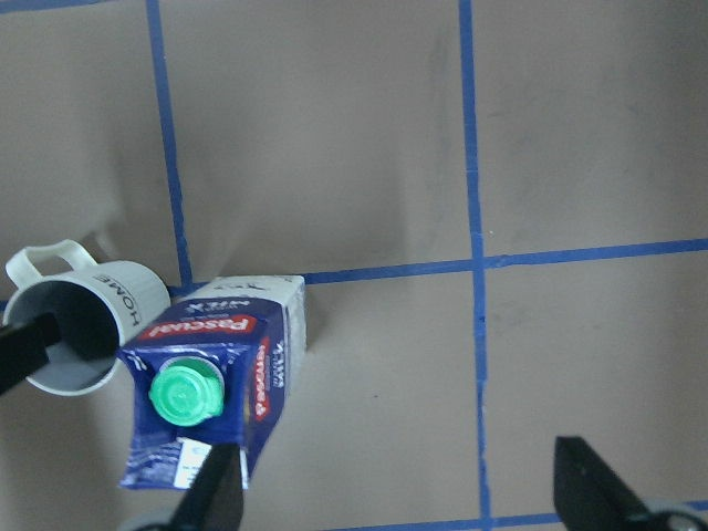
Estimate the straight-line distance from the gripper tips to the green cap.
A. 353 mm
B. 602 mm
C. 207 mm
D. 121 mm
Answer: D
